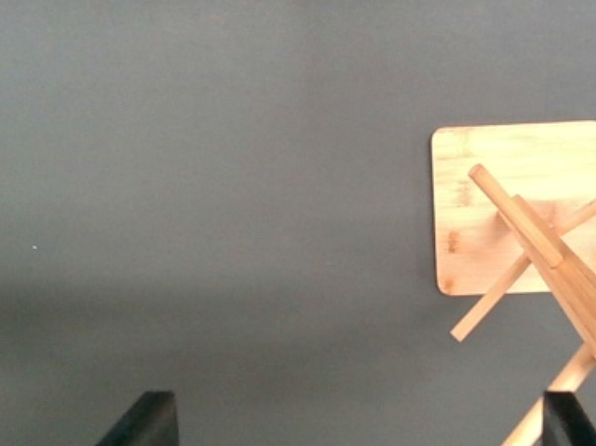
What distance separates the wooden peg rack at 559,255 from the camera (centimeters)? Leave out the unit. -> 34.5
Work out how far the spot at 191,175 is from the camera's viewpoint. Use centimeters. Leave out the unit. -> 62.1
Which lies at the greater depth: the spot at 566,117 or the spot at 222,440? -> spot at 222,440
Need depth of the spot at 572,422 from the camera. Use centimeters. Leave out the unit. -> 12.7
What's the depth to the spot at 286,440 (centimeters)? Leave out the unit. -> 66.1
